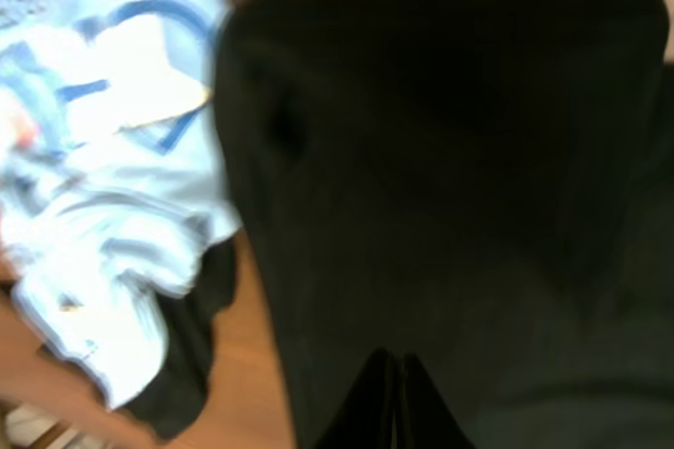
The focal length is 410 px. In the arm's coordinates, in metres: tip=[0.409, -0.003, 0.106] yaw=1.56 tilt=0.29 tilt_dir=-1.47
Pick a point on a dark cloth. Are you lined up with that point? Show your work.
Dark cloth: pixel (513, 188)
Spot straight below the gripper: (465, 190)
Error right in the picture ≈ 0.022 m
Error up in the picture ≈ 0.003 m
Picture right, in the arm's axes = (cos(yaw), sin(yaw)) = (cos(1.56), sin(1.56)) = (0.011, 1.000)
Picture up, in the arm's axes = (-sin(yaw), cos(yaw)) = (-1.000, 0.011)
Move = error right × picture right + error up × picture up = 0.022 × (0.011, 1.000) + 0.003 × (-1.000, 0.011) = (-0.003, 0.022) m
New position = tip + move = (0.409, -0.003) + (-0.003, 0.022) = (0.406, 0.019) m
Distance to move = √((-0.003)² + 0.022²) = 0.022 m
Lined up (within 0.02 m)? 0.022 ≥ 0.02, so no
